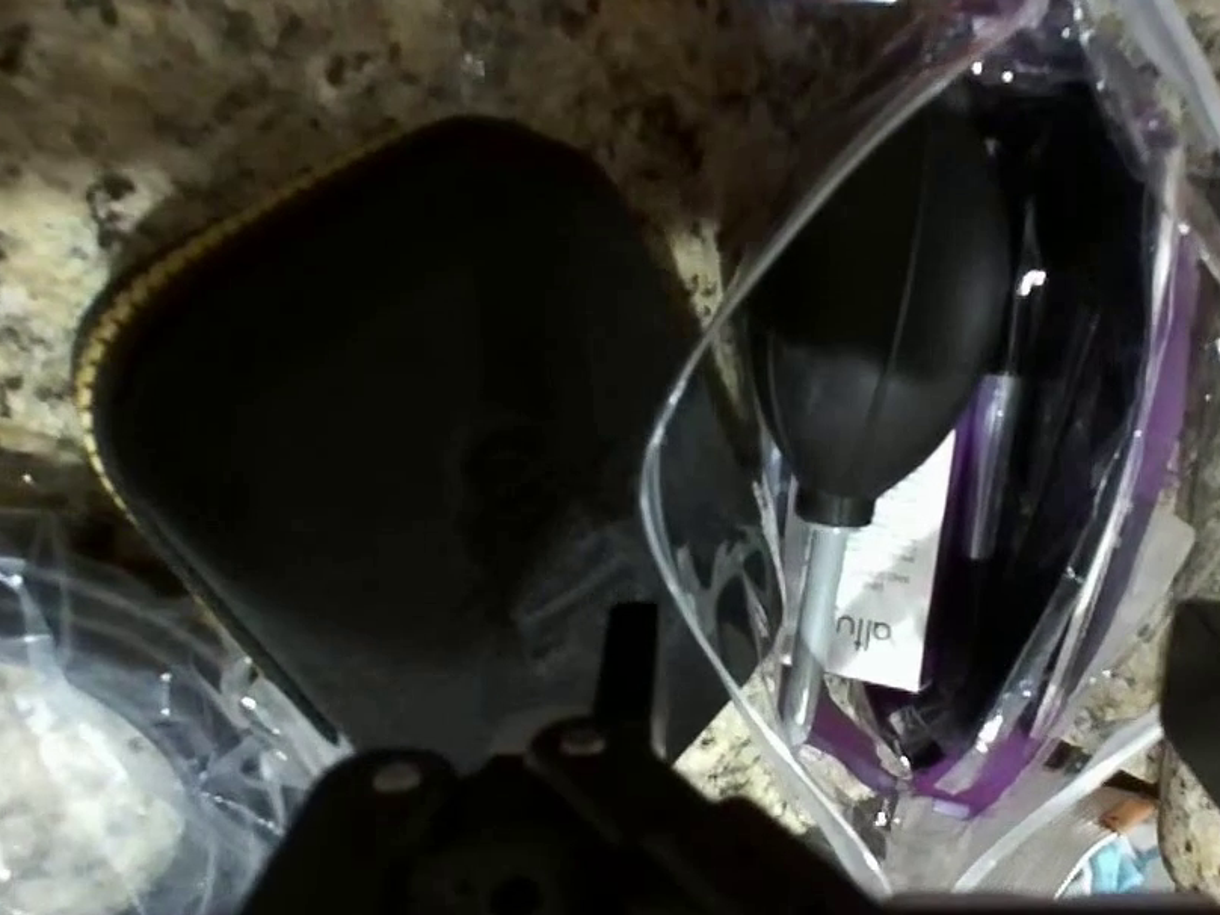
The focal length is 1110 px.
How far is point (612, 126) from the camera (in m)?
0.250
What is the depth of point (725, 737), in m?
0.325
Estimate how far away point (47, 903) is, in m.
0.212
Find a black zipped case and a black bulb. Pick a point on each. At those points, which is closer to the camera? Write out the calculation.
Black zipped case: pixel (397, 408), depth ≈ 17.9 cm
Black bulb: pixel (890, 319), depth ≈ 21.7 cm
Depths: 17.9 < 21.7
Closer: black zipped case
